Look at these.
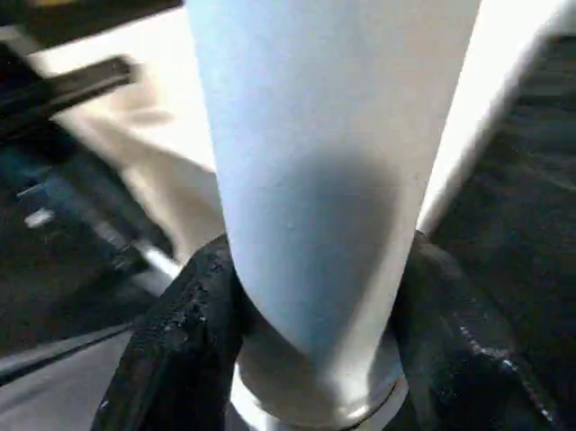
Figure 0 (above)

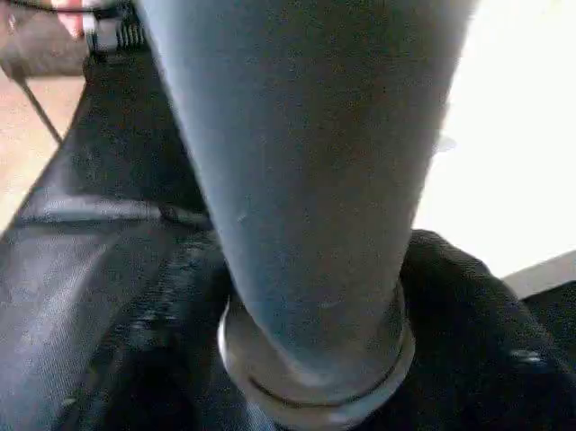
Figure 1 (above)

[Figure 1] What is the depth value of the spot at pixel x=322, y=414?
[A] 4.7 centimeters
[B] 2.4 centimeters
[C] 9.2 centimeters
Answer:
[C]
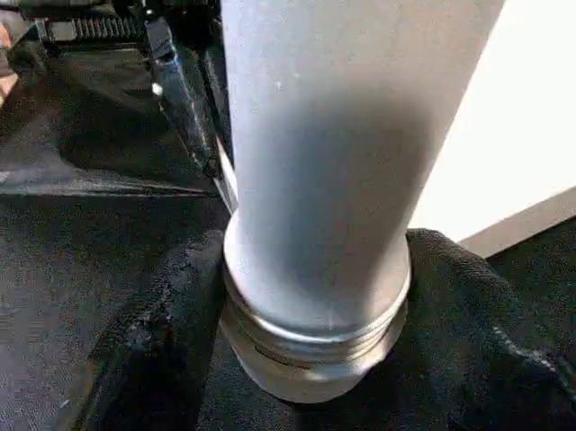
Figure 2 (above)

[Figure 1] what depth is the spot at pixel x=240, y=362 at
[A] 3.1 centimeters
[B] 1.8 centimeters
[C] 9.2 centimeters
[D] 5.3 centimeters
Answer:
[C]
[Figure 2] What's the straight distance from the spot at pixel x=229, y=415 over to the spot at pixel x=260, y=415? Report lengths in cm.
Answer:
1.1 centimeters.
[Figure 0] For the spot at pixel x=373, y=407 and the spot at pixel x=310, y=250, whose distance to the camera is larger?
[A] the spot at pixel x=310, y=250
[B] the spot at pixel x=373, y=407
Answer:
[B]
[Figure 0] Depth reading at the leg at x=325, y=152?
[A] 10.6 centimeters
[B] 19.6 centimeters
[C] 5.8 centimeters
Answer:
[C]
